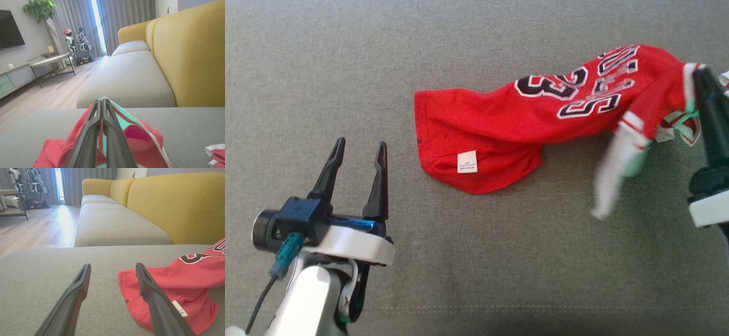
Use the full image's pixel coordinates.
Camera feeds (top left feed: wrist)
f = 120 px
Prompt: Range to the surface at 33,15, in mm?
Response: 2834 millimeters

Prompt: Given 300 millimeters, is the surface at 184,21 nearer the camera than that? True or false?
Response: false

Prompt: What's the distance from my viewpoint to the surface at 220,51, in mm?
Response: 414 millimeters

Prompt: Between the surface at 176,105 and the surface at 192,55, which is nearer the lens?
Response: the surface at 192,55

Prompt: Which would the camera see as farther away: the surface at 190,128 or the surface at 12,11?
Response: the surface at 12,11

